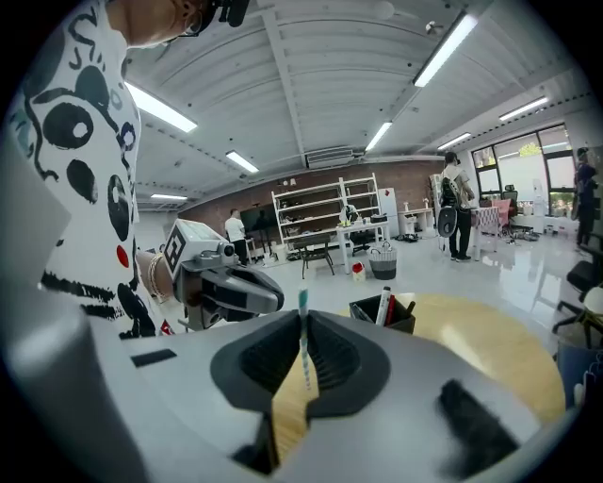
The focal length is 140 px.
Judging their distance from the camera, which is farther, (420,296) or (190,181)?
(190,181)

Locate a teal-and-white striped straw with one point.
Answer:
[302, 351]

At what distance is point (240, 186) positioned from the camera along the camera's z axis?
4.706m

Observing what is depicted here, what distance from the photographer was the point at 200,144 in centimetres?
214.5

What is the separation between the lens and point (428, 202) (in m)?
4.113

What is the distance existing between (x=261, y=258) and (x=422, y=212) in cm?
592.2

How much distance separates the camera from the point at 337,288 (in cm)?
203.7

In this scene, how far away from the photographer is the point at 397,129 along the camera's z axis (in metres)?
2.674

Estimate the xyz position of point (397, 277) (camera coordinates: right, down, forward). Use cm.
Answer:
(137.8, 55.3, 188.1)

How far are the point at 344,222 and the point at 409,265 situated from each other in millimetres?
1442

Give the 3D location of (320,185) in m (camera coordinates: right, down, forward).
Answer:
(0.513, -1.840, 4.497)

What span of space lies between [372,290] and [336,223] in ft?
9.881

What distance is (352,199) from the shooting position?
4.411 meters

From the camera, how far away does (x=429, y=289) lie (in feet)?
4.603

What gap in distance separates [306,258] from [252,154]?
3004 millimetres

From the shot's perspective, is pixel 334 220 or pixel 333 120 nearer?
pixel 333 120

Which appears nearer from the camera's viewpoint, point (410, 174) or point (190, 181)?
point (190, 181)

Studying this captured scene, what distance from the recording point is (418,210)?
395.6 cm
